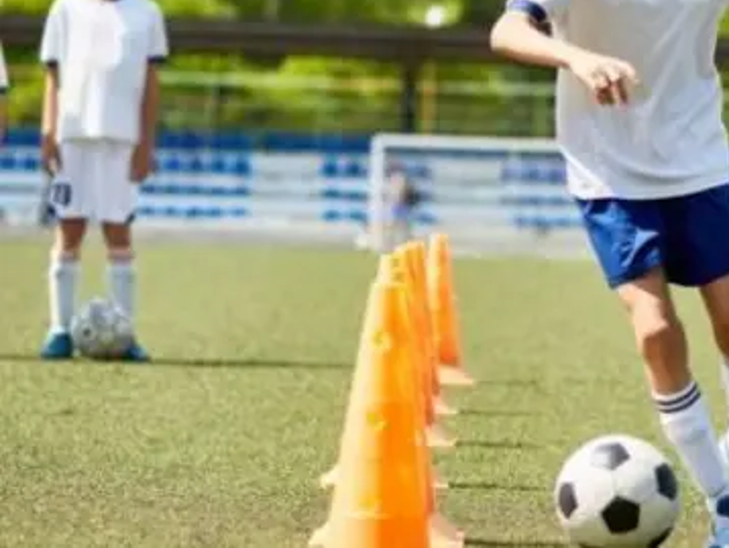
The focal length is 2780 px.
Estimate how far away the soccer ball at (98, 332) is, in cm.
1306.2
